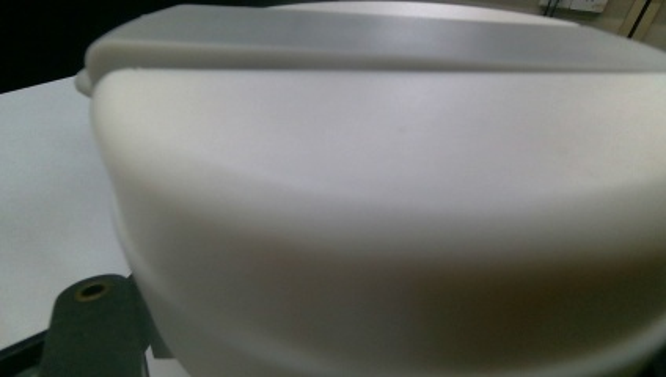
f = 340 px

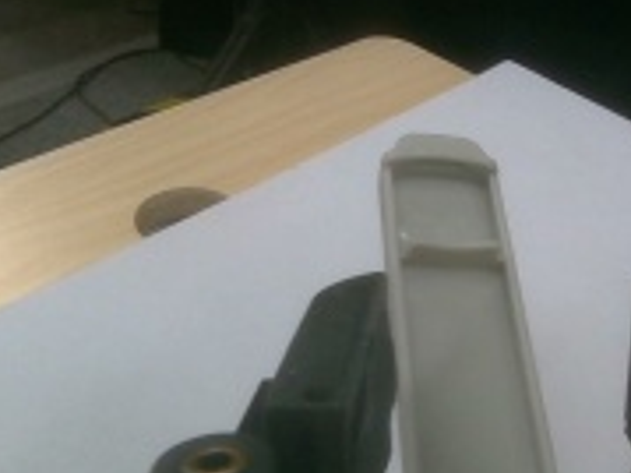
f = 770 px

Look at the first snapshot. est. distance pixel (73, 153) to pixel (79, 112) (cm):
7
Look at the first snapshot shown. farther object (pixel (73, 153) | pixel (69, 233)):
pixel (73, 153)
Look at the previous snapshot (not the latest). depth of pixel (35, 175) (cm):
22
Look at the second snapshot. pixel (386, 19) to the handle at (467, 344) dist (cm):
101
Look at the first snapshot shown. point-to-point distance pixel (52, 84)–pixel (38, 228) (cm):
24
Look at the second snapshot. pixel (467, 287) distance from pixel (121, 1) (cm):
200
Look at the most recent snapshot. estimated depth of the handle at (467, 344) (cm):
12
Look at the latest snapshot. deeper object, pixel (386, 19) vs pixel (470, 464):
pixel (386, 19)
